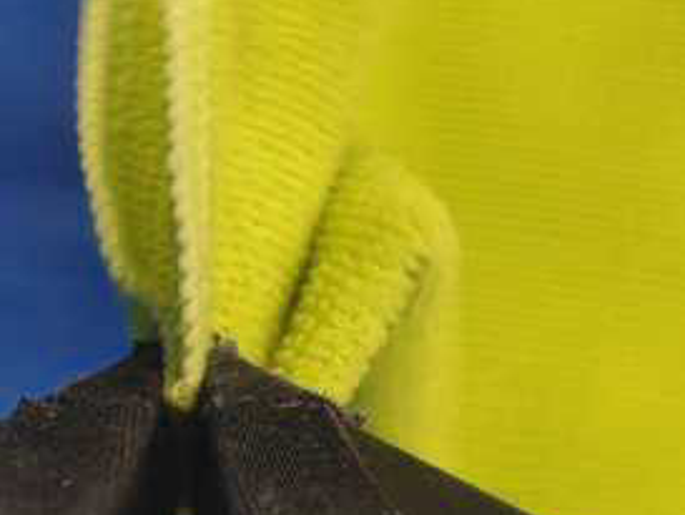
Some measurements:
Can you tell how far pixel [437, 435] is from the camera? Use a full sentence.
Along the camera's viewing axis, pixel [437, 435] is 8.9 inches out.
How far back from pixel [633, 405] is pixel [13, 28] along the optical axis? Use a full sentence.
Relative to the camera, pixel [13, 28] is deeper than pixel [633, 405] by 1.4 inches.
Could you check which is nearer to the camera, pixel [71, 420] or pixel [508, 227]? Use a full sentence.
Of pixel [71, 420] and pixel [508, 227], the lower depth value goes to pixel [71, 420].
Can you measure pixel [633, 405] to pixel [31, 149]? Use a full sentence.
Pixel [633, 405] and pixel [31, 149] sit about 4.1 inches from each other.
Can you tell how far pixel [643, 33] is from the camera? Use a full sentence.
In this image, the depth of pixel [643, 33] is roughly 9.4 inches.
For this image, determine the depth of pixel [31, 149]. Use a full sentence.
Along the camera's viewing axis, pixel [31, 149] is 10.2 inches out.
